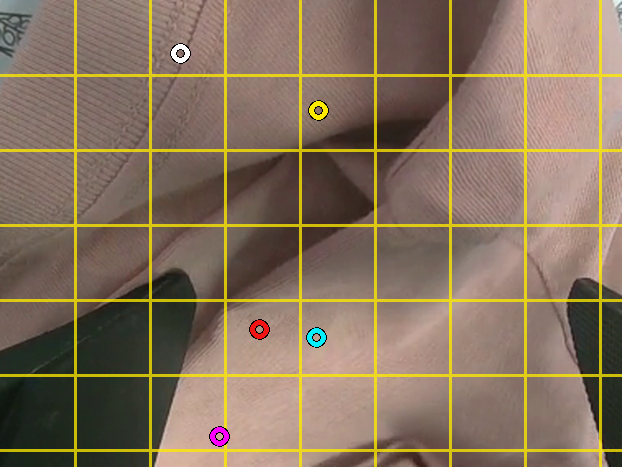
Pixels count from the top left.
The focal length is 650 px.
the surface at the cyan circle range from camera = 7 in
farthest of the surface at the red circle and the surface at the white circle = The surface at the red circle
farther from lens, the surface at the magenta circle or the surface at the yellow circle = The surface at the magenta circle
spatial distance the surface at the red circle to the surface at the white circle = 3 in
